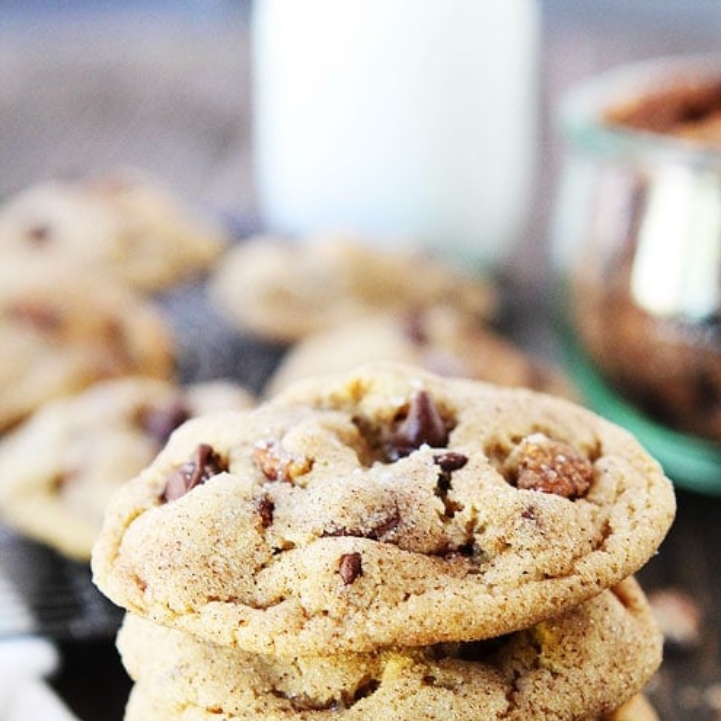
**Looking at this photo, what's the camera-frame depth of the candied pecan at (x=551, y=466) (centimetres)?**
about 28 cm

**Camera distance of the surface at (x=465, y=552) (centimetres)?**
about 27 cm

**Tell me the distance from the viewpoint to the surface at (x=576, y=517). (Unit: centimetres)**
about 27 cm

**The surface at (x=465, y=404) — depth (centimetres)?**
about 29 cm

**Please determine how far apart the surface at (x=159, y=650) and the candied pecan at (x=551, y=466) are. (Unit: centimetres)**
about 6 cm

